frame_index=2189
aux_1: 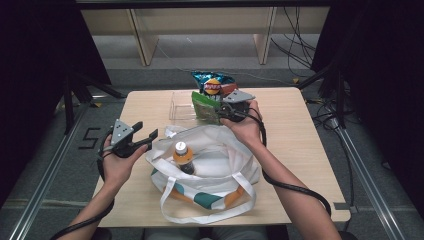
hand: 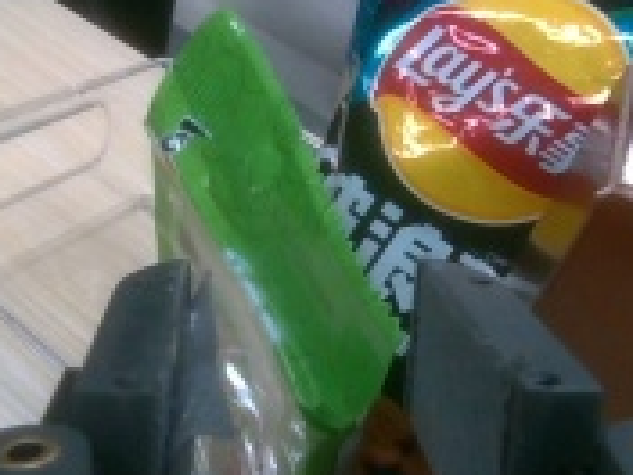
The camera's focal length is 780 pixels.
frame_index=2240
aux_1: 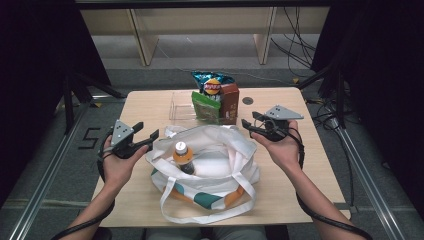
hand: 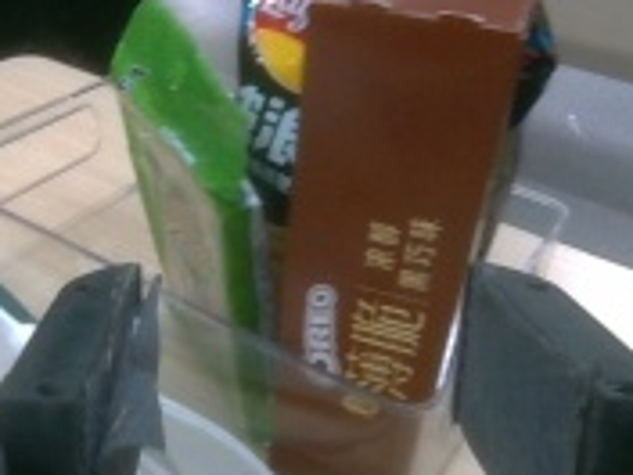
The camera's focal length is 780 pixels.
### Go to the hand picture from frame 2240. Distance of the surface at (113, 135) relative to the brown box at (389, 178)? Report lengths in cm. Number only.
36.3

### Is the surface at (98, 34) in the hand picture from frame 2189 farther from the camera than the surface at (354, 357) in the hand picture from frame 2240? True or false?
true

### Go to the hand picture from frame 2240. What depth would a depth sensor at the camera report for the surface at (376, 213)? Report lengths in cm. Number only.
22.3

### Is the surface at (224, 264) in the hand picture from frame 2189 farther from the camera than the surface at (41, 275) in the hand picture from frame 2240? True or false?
false

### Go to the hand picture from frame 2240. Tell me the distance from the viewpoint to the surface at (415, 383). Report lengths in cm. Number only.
25.1

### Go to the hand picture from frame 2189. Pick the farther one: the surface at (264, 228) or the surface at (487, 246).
surface at (487, 246)

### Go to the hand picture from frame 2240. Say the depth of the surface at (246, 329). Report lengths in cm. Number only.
27.3

